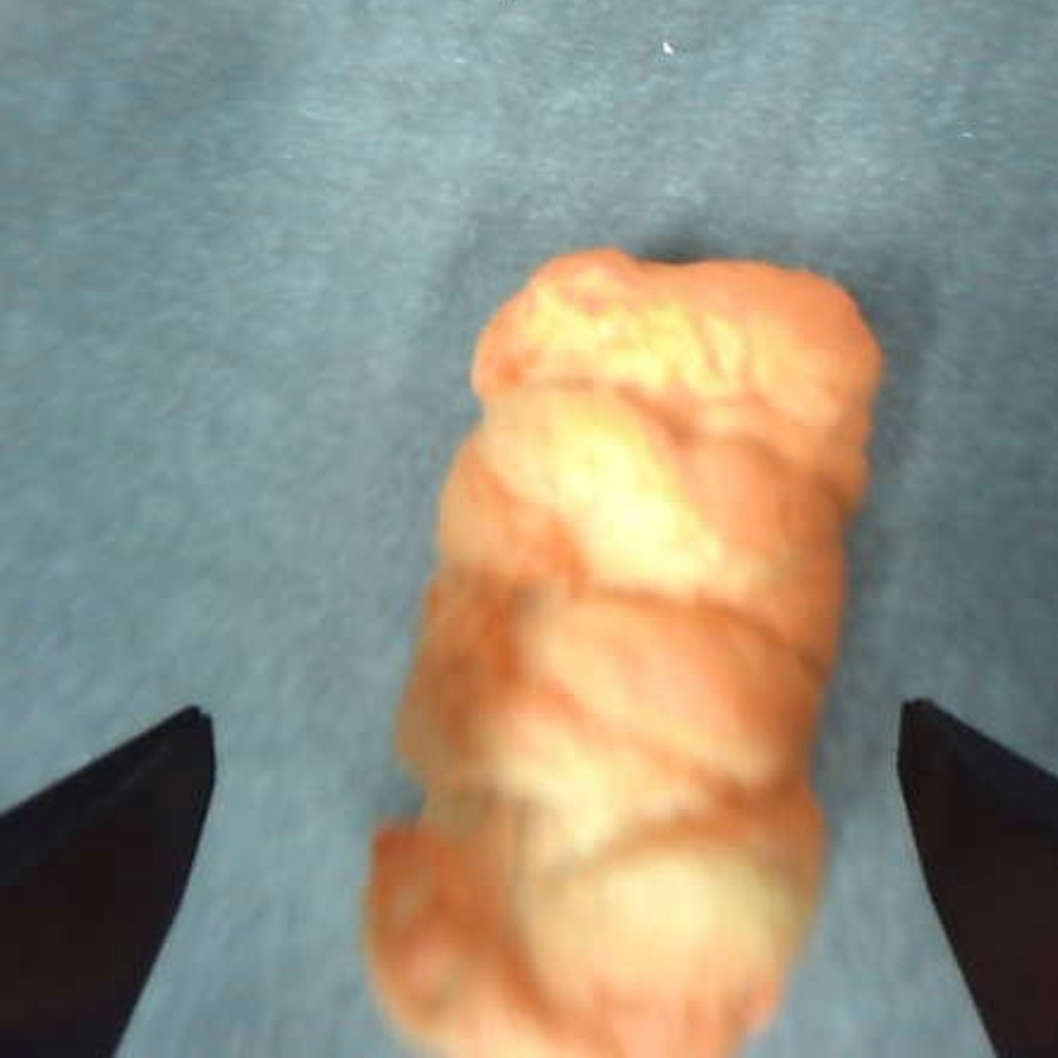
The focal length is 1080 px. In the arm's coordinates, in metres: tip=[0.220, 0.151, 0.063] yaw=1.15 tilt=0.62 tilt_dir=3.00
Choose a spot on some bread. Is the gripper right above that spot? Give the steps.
Bread: at (630, 649)
Going straight down, the gripper lands at: (576, 738)
Gap right in the image ≈ 0.006 m
Gap up in the image ≈ 0.011 m
Image right, in the arm's axes = (cos(yaw), sin(yaw)) = (cos(1.15), sin(1.15)) = (0.408, 0.913)
Image up, in the arm's axes = (-sin(yaw), cos(yaw)) = (-0.913, 0.408)
Move = gap right × image right + gap up × image up = 0.006 × (0.408, 0.913) + 0.011 × (-0.913, 0.408) = (-0.008, 0.010) m
Target = tip + move = (0.220, 0.151) + (-0.008, 0.010) = (0.212, 0.161) m
Length of the move = √((-0.008)² + 0.010²) = 0.013 m
Lined up (within 0.02 m)? 0.013 < 0.02, so yes
